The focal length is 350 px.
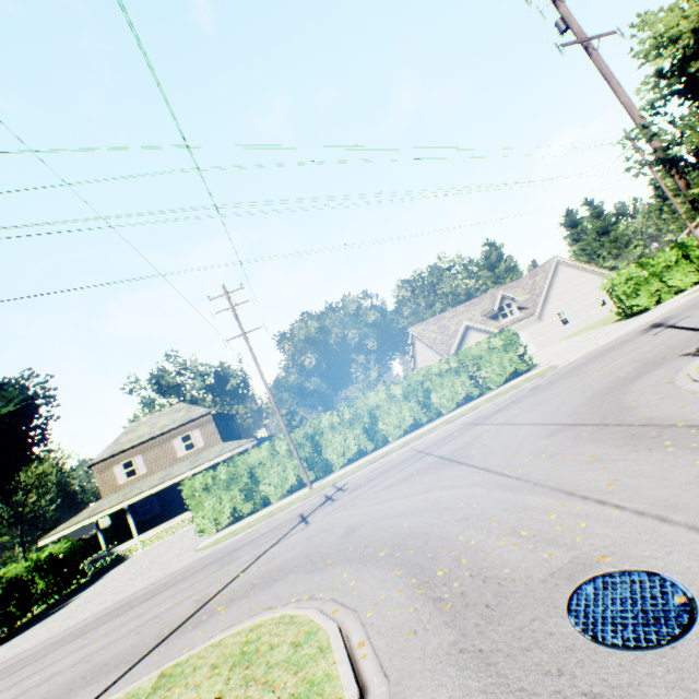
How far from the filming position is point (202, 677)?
18.8 ft

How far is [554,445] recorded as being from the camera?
8.63 meters

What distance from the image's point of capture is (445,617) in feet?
15.2

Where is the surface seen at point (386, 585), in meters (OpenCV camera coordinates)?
(0.63, 4.05, 5.99)

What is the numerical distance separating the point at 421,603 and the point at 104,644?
10.3 metres

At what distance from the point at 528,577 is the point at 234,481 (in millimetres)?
17173

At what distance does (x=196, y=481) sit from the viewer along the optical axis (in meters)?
18.7

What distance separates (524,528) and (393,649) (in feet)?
9.16

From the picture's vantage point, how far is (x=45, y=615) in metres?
18.9

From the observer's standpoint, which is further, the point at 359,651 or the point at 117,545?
the point at 117,545

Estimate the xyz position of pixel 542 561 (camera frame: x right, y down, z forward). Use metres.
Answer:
(2.65, 2.92, 4.80)

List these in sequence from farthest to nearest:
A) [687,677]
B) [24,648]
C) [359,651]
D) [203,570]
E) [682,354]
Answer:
[24,648], [203,570], [682,354], [359,651], [687,677]

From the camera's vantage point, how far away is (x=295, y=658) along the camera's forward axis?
5.09m

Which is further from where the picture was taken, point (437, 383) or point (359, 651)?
point (437, 383)

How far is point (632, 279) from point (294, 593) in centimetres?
2873

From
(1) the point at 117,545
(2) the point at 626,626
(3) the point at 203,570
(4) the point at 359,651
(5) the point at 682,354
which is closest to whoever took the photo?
(2) the point at 626,626

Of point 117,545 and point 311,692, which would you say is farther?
point 117,545

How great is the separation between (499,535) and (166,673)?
6551 mm

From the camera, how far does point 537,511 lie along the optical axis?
6.05 metres

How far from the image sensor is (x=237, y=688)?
16.5 feet

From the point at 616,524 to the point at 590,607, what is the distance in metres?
1.58

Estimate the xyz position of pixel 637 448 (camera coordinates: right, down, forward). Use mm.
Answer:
(5430, 1865, 6594)

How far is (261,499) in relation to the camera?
61.6 ft
